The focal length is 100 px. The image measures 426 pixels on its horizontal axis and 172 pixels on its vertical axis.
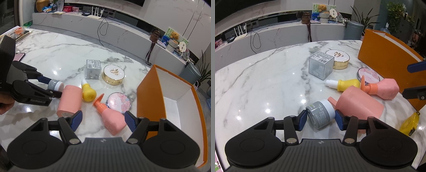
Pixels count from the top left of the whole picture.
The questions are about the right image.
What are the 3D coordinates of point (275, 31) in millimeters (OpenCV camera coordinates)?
(-533, -656, 969)

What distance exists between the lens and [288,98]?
0.20 meters

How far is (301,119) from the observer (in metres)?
0.11

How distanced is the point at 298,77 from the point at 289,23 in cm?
129.1

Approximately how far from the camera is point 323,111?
5.30 inches

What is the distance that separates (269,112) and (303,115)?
0.09m

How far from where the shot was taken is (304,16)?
1015mm

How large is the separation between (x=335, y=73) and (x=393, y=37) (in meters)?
0.36

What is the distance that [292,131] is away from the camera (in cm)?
7.3

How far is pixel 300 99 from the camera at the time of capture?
7.75 inches

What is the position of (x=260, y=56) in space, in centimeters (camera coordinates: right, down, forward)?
(-22.3, -11.2, 30.9)

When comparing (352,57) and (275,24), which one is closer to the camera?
(352,57)

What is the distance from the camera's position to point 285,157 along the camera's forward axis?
0.140 feet

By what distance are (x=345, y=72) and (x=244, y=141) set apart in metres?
0.27

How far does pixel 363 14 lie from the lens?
1352 millimetres

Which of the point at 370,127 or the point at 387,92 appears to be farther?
the point at 387,92

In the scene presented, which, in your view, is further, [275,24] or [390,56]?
[275,24]
